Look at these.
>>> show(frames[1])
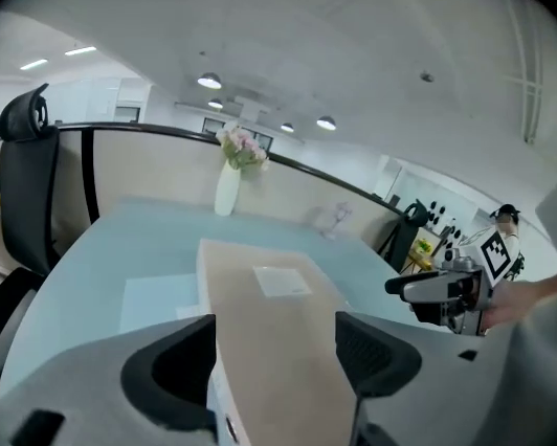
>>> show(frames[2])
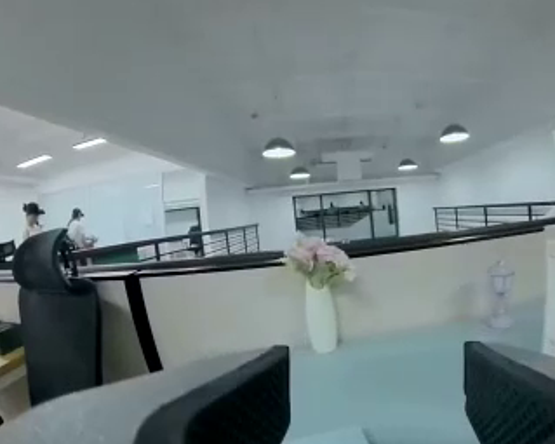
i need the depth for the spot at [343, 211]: About 741.9 centimeters.
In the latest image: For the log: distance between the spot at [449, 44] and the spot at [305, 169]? About 435.4 centimeters.
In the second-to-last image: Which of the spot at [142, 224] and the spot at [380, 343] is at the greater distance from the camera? The spot at [142, 224].
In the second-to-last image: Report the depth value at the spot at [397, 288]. About 20.4 centimeters.
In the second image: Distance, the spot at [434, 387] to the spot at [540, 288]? About 58.9 centimeters.
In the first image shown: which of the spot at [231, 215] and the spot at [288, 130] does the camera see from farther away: The spot at [288, 130].
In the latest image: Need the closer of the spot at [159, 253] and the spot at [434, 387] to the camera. The spot at [434, 387].
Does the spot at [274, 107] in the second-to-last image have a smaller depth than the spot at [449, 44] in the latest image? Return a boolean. False
